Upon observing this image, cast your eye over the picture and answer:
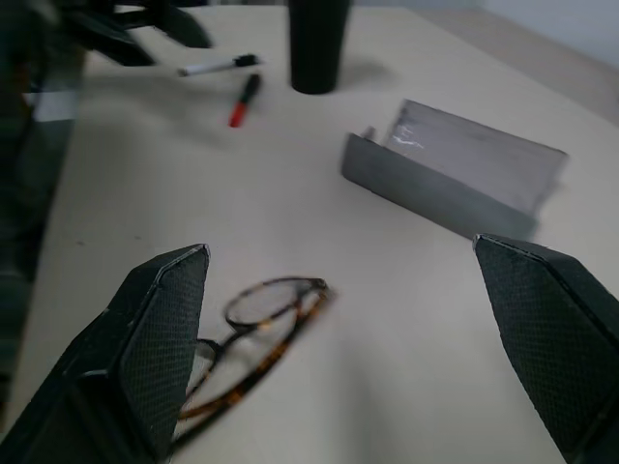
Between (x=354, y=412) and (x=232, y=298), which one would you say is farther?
(x=232, y=298)

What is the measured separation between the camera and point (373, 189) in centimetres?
31.7

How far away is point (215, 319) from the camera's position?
22.0 cm

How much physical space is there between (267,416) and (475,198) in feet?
0.656

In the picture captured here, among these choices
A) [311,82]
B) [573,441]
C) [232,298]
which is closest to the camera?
[573,441]

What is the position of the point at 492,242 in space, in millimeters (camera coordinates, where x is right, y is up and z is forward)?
(45, -3, 90)

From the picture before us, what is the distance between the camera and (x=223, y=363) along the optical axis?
20.1 cm

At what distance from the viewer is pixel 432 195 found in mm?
288

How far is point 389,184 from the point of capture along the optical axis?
1.001ft

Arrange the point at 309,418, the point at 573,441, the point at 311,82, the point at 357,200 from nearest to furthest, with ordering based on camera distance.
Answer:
the point at 573,441 → the point at 309,418 → the point at 357,200 → the point at 311,82

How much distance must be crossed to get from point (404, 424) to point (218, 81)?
0.408 meters

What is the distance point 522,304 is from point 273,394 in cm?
14.4

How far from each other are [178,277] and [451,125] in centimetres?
33.0

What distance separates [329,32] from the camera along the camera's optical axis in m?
0.379

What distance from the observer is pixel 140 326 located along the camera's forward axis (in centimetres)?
6.2

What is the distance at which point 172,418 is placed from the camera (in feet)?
0.238

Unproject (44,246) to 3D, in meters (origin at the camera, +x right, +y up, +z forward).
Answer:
(-0.174, -0.010, 0.251)

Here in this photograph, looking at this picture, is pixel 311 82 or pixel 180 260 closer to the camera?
pixel 180 260

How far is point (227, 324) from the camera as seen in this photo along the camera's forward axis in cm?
21.8

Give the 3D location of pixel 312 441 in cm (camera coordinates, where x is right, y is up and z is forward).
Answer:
(0.4, -9.8, 17.6)

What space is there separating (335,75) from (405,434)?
374 mm

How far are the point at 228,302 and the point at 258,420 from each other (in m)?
0.071

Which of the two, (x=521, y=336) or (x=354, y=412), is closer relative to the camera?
(x=521, y=336)
